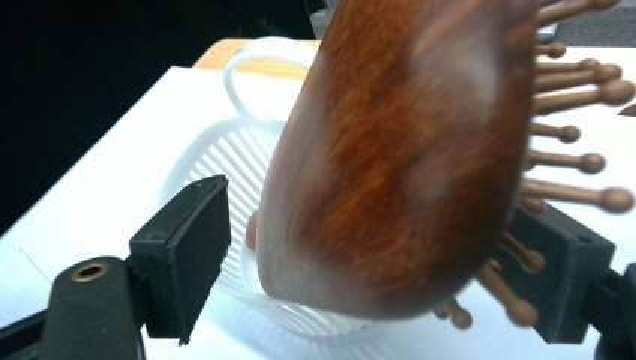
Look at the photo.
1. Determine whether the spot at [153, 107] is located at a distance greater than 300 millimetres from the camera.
Yes.
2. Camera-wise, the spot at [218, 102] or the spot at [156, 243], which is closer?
The spot at [156, 243].
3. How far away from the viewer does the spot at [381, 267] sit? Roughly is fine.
37 millimetres.
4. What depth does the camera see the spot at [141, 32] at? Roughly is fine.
1066 millimetres.
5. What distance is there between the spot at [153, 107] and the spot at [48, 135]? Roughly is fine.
776 millimetres.
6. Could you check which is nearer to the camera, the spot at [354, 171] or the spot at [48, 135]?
The spot at [354, 171].
